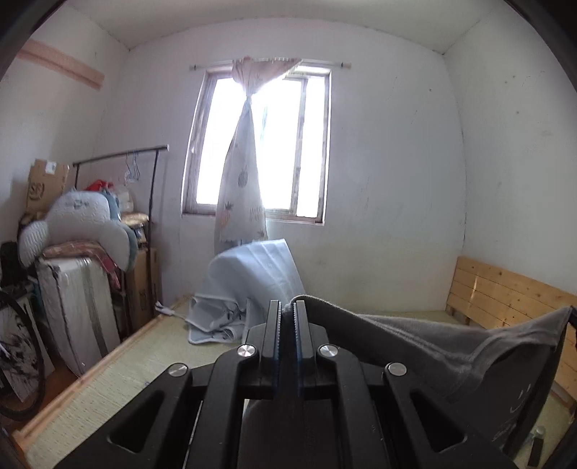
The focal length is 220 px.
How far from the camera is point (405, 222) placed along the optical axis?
4.401 ft

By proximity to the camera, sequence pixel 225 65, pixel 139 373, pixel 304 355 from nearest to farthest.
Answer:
pixel 304 355, pixel 139 373, pixel 225 65

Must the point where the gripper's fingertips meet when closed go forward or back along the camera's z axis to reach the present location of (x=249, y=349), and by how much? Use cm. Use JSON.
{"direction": "back", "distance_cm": 5.3}

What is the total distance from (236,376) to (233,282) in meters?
1.057

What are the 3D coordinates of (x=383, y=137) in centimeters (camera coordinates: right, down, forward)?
(67.8, -76.9, 127.2)

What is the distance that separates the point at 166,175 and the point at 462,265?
2.274m

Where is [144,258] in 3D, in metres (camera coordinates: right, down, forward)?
(-0.888, 0.049, 1.208)

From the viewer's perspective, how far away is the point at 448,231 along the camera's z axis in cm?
132.9

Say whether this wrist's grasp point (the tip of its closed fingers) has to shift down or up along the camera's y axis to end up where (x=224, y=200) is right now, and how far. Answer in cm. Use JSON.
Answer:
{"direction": "up", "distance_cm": 33.4}

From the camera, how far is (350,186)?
4.377 feet

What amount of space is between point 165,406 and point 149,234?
4.925ft

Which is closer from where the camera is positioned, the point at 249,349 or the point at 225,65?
the point at 249,349

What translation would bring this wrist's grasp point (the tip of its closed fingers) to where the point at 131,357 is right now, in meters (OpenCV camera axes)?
(-0.622, 0.401, 0.533)

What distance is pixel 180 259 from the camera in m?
1.427

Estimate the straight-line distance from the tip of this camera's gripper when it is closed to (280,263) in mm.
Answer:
1016

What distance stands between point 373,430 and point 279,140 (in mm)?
1581

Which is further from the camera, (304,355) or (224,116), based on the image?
(224,116)

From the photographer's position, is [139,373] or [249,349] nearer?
[249,349]

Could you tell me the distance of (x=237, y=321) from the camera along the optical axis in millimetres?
1030

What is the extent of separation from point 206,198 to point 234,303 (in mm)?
781

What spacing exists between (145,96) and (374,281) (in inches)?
91.66

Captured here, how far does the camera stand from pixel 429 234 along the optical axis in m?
1.341

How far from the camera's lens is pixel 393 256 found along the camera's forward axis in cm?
137.6

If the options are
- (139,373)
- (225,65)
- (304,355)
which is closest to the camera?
(304,355)

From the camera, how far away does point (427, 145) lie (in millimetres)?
1253

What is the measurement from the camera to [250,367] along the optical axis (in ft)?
0.240

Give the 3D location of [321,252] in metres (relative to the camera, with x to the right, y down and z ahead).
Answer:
(0.236, 0.015, 1.395)
